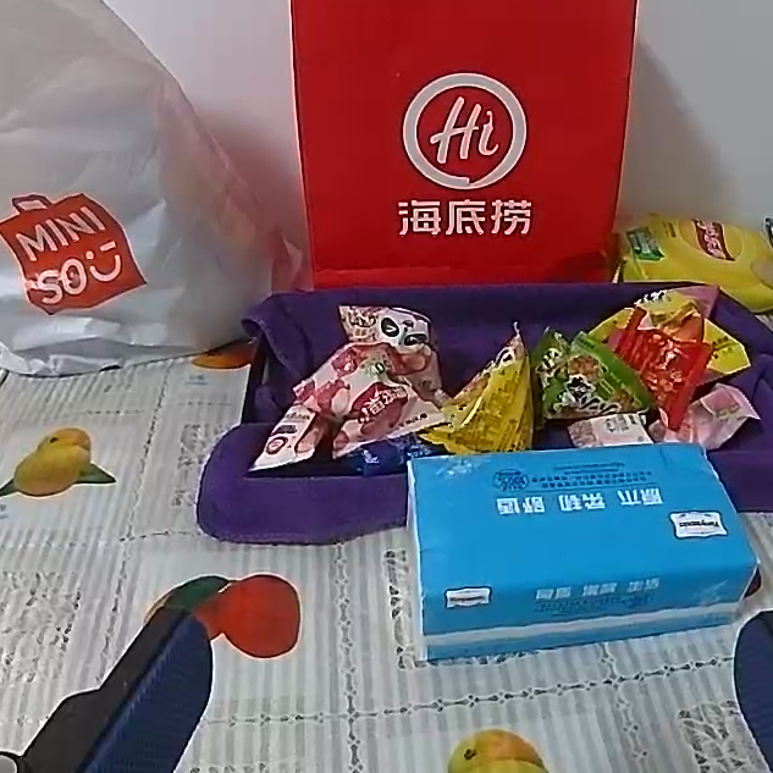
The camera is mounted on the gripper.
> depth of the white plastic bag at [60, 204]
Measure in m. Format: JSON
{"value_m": 0.418}
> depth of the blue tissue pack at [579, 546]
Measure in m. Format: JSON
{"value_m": 0.321}
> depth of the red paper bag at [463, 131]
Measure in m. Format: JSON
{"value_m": 0.484}
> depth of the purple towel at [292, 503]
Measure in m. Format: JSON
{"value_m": 0.378}
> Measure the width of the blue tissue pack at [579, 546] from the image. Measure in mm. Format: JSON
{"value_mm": 93}
